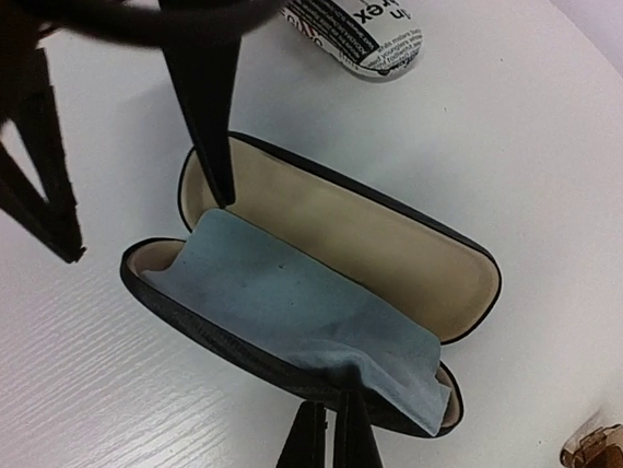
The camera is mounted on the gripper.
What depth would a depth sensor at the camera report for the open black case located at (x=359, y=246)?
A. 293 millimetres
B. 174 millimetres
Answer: B.
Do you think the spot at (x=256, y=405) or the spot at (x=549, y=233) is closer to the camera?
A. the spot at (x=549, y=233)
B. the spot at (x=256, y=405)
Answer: B.
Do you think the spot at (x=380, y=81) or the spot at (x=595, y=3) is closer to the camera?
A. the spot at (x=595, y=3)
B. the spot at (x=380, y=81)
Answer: B.
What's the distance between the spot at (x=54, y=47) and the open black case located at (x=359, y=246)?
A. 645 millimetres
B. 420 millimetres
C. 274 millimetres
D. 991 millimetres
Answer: C.
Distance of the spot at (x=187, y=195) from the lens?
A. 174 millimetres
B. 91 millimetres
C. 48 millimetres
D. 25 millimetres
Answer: A.
